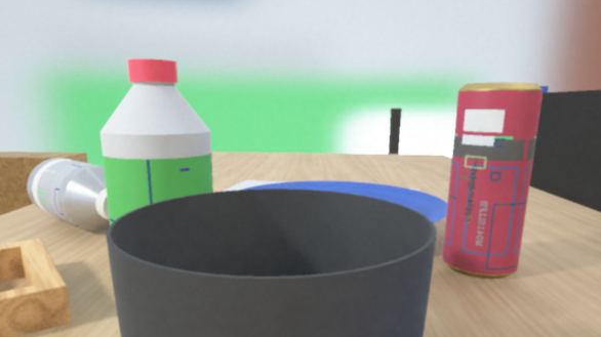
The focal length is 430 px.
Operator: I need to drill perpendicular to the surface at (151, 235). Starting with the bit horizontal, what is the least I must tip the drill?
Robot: 2°
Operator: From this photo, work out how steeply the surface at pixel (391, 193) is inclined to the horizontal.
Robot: 29°
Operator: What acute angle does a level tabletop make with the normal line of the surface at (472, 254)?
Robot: 0°
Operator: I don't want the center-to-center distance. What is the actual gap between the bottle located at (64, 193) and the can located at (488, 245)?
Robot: 26.4 centimeters
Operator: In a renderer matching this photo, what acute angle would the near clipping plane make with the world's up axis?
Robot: 8°
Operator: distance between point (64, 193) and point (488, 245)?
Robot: 34.8 centimeters
